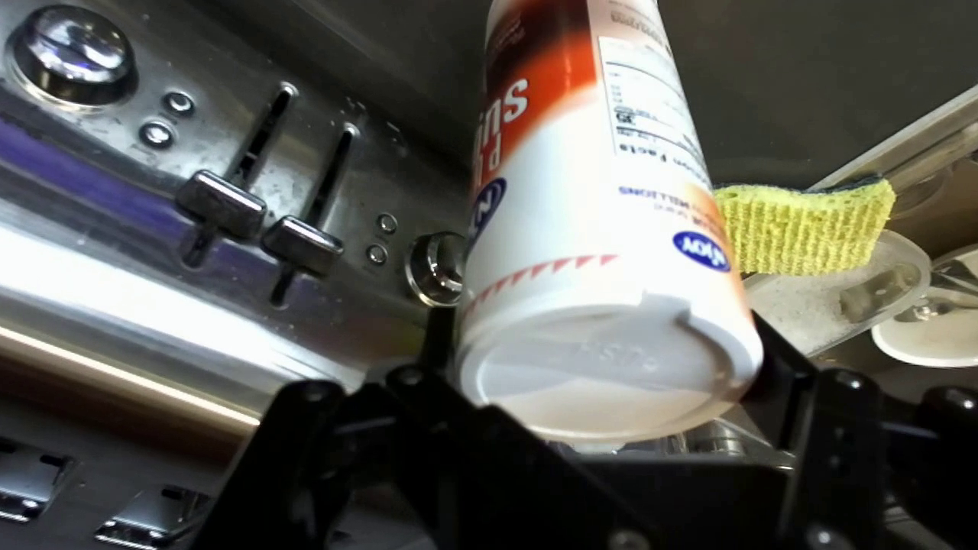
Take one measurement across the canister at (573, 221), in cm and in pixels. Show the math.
Physical span: about 6.6 cm
Edges: (471, 221), (723, 221)
Apparent span = 723 - 471 = 252 px
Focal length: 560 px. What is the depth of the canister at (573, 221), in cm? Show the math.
Distance = focal length * physical span / apparent span = 560 * 6.6 / 252 = 14.7 cm
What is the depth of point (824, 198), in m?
0.339
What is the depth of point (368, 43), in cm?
29.6
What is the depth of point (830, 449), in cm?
9.1
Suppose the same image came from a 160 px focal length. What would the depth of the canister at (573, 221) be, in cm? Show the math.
Distance = focal length * physical span / apparent span = 160 * 6.6 / 252 = 4.2 cm
